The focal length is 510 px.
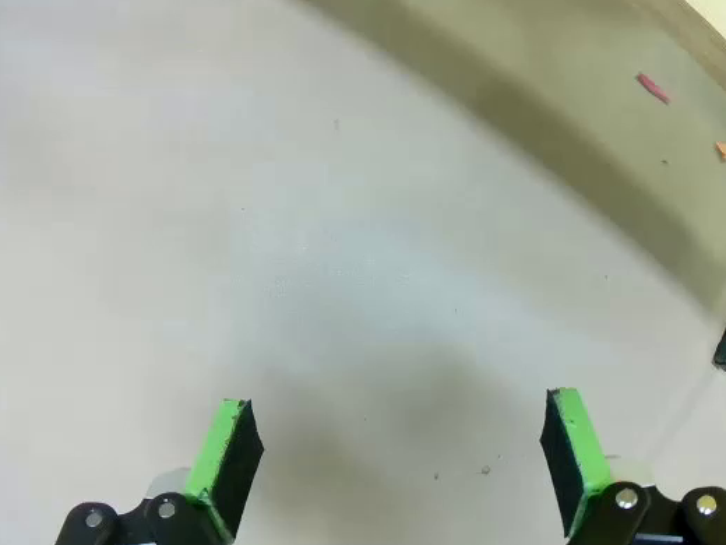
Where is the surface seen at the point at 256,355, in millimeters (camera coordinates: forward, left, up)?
(240, 52, -40)

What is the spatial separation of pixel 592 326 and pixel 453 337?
78 millimetres

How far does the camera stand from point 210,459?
0.351 feet

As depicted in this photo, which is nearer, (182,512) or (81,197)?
(182,512)

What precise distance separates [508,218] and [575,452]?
170mm

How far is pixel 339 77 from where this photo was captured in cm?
25.3

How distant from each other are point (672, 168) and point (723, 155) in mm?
51

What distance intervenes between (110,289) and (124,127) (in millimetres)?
87

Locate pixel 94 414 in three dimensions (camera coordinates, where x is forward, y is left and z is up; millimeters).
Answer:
(232, 142, -74)

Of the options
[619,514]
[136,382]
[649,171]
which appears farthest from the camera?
[649,171]

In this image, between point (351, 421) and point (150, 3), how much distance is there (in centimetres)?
26.0

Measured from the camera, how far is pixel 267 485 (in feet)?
0.771

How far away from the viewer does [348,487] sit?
237 mm

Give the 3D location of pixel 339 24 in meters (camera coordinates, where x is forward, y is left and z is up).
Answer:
(0.255, 0.014, 0.136)

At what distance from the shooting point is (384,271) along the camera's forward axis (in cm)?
24.6

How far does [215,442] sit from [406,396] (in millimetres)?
143

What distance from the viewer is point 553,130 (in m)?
0.257

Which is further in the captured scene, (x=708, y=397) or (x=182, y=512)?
(x=708, y=397)

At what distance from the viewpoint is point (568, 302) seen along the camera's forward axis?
250mm

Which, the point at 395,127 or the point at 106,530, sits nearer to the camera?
the point at 106,530

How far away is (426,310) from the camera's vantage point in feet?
0.807

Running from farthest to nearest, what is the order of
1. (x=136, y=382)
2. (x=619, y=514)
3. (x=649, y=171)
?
(x=649, y=171), (x=136, y=382), (x=619, y=514)

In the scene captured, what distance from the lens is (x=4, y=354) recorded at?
0.231 metres
